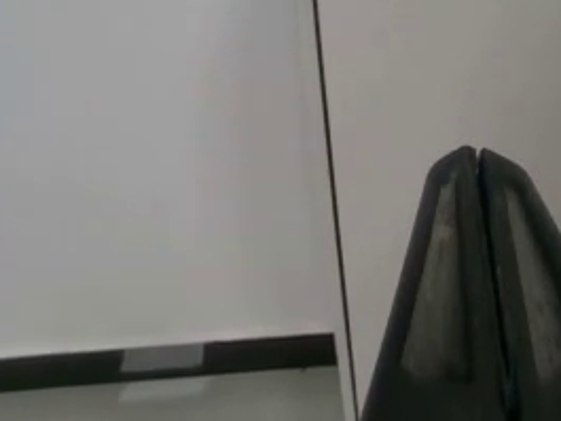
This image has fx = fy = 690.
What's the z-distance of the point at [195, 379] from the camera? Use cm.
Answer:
107.3 centimeters.
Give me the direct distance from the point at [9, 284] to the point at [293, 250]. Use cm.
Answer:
36.6 centimeters.
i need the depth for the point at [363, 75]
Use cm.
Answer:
45.0 centimeters.
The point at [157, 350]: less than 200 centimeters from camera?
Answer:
Yes.
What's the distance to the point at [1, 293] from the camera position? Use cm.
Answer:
98.5 centimeters.
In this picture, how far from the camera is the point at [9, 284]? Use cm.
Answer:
97.5 centimeters.
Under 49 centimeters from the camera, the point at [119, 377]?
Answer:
No.
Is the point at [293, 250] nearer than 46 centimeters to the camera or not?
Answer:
No.
